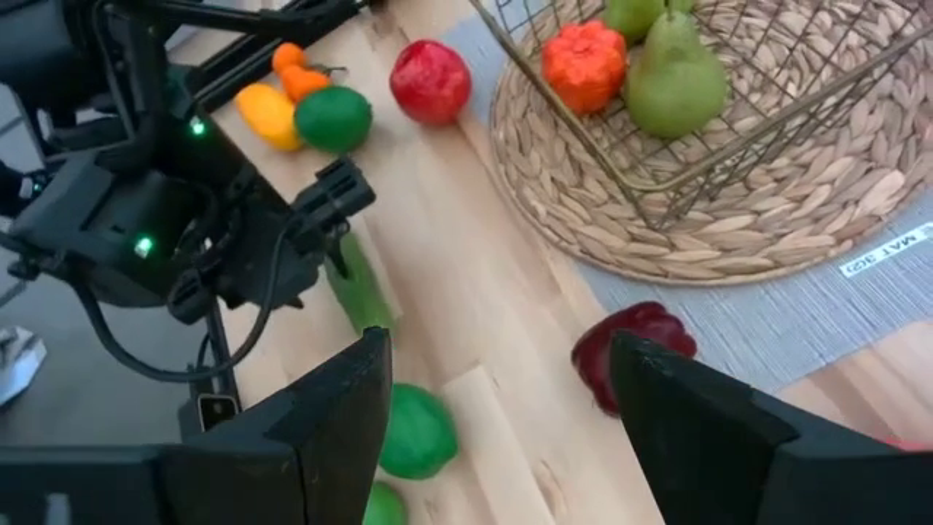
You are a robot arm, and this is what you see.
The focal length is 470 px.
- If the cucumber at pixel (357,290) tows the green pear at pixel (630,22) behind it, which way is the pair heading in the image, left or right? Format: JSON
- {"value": "left"}
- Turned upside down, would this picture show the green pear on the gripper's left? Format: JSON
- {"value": "yes"}
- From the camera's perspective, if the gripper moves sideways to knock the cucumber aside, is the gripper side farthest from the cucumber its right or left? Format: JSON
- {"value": "right"}
